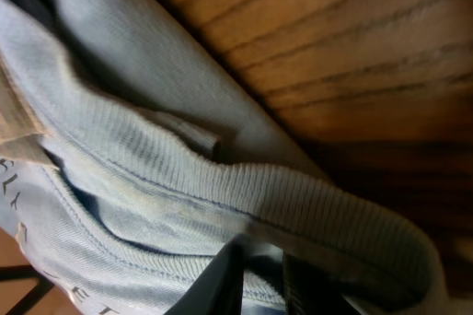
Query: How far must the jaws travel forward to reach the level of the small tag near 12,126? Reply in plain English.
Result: 1.5 in or so.
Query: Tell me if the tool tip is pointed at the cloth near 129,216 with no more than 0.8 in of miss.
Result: nope
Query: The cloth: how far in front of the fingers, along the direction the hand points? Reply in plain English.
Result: 0.8 in more.
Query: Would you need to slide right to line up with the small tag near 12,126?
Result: nope
